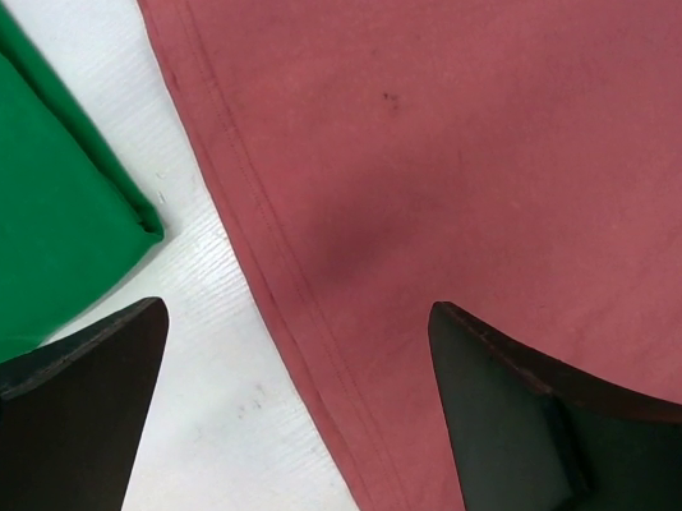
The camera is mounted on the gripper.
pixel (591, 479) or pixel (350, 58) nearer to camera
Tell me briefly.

The closer one is pixel (591, 479).

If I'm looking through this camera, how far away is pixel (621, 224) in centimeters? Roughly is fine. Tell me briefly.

It's 27 cm away.

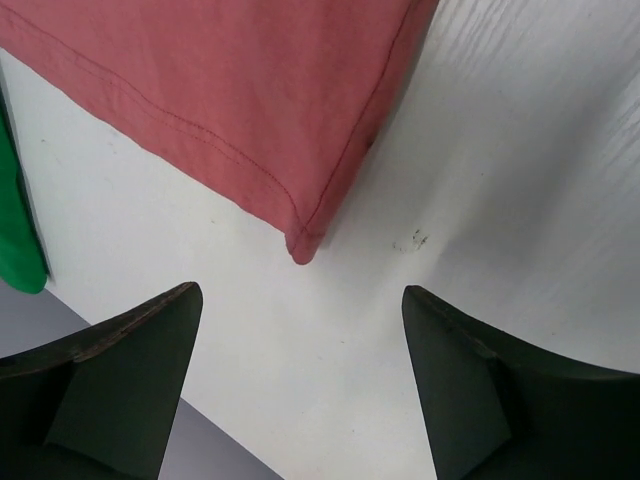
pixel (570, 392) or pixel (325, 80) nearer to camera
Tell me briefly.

The closer one is pixel (570, 392).

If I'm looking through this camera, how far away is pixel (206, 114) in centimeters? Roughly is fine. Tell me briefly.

It's 19 cm away.

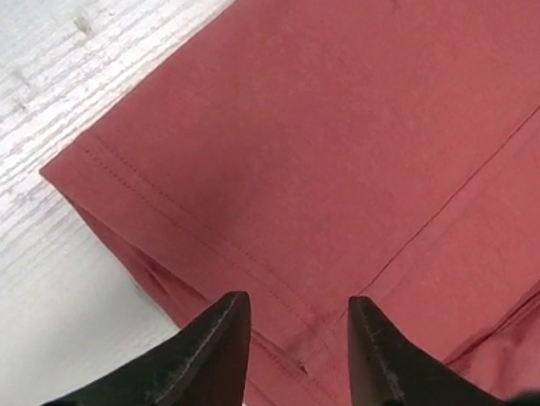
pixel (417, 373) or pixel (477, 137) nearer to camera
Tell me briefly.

The closer one is pixel (417, 373).

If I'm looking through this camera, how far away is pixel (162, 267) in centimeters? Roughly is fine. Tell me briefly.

It's 23 cm away.

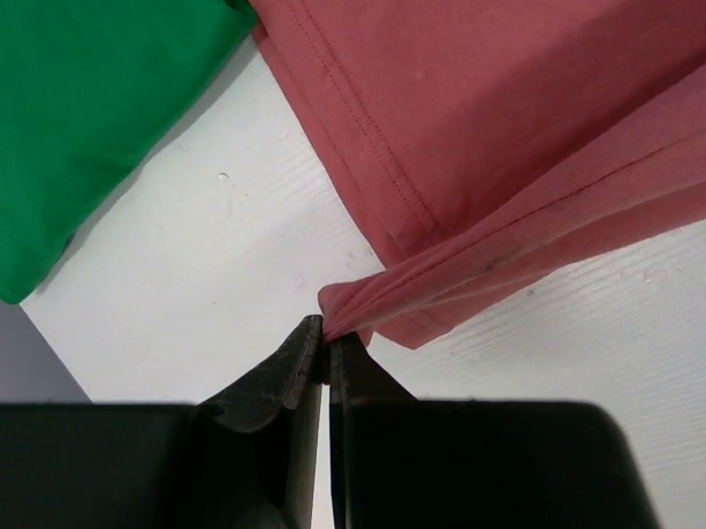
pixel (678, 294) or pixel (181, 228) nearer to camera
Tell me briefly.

The closer one is pixel (678, 294).

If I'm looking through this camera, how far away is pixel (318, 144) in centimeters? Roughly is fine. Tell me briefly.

It's 21 cm away.

